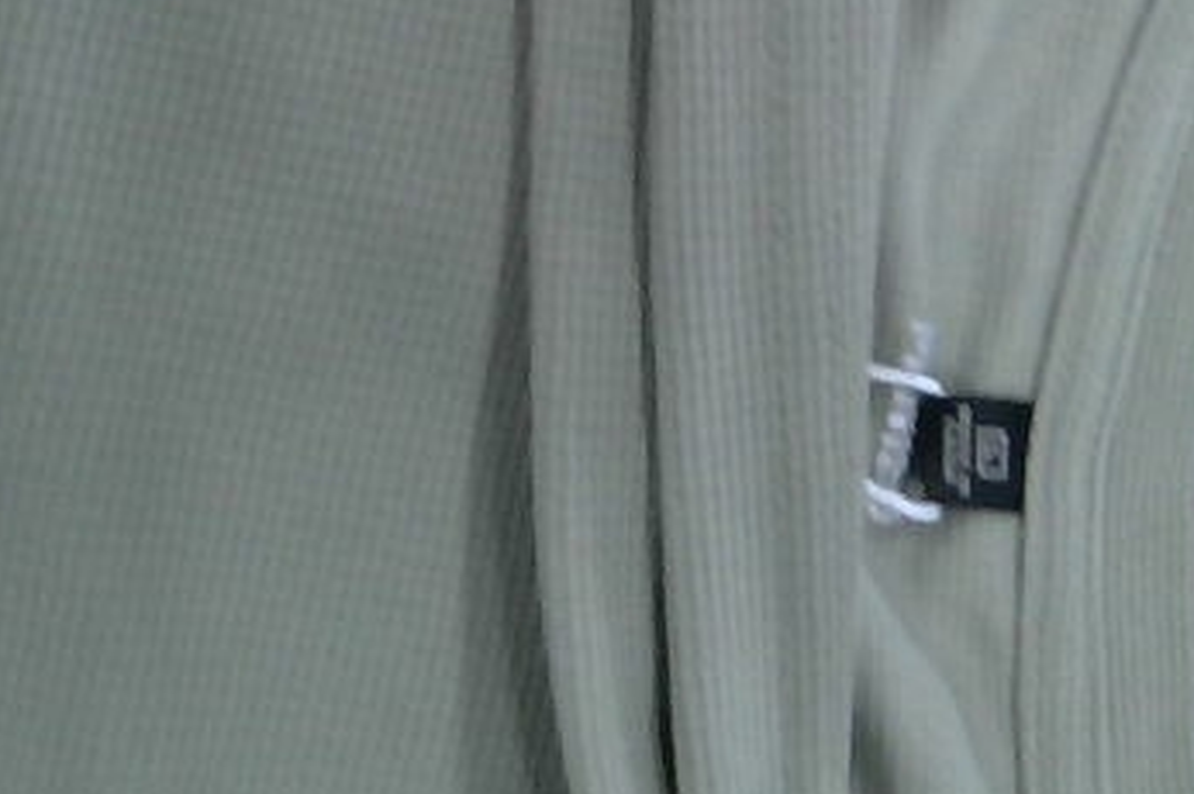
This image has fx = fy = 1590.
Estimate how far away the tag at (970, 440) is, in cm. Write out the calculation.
Actual size ≈ 1.4 cm
Edge pixels: (964, 507), (974, 397)
Size in the image = sqrt((974 - 964)^2 + (507 - 397)^2) = 110 px
Distance = focal length * actual size / size in the image = 1590 * 1.4 / 110 = 20.2 cm
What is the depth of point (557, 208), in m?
0.191
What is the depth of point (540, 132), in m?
0.190
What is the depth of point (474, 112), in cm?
19.0
